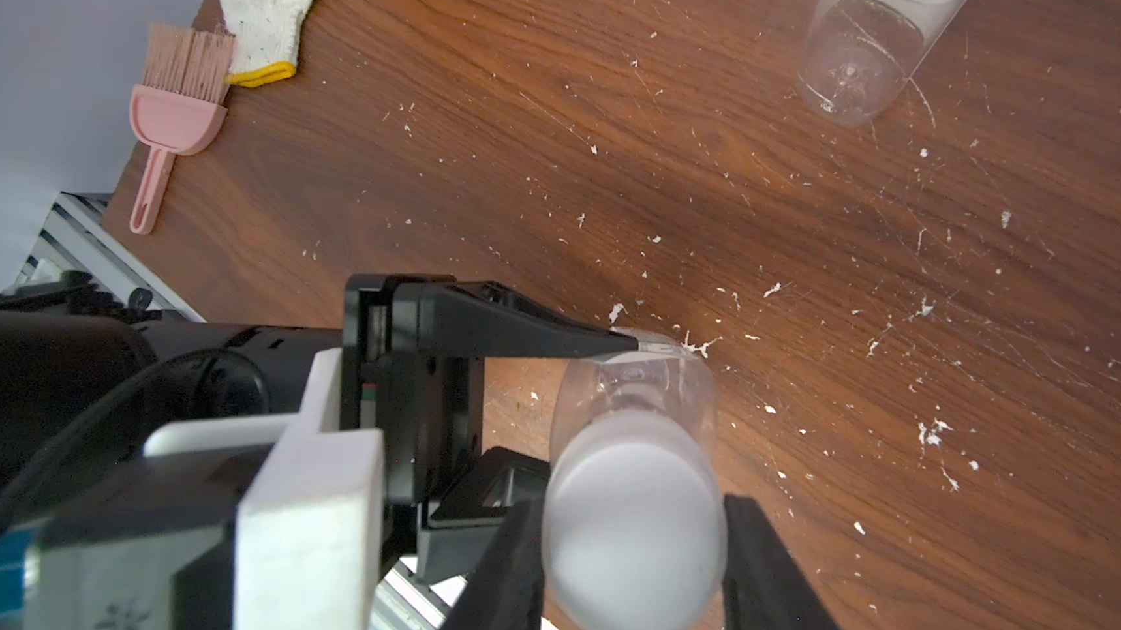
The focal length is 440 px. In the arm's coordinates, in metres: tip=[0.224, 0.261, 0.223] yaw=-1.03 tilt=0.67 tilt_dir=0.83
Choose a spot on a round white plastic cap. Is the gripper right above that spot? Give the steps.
Round white plastic cap: pixel (633, 530)
Going straight down, the gripper lands at: (617, 523)
Error right in the picture ≈ 0.007 m
Error up in the picture ≈ 0.003 m
Picture right, in the arm's axes = (cos(yaw), sin(yaw)) = (cos(-1.03), sin(-1.03)) = (0.515, -0.857)
Picture up, in the arm's axes = (-sin(yaw), cos(yaw)) = (0.857, 0.515)
Move = error right × picture right + error up × picture up = 0.007 × (0.515, -0.857) + 0.003 × (0.857, 0.515) = (0.006, -0.004) m
Goal = tip + move = (0.224, 0.261) + (0.006, -0.004) = (0.230, 0.257) m
Length of the move = √(0.006² + (-0.004)²) = 0.007 m
Lined up (within 0.02 m)? 0.007 < 0.02, so yes
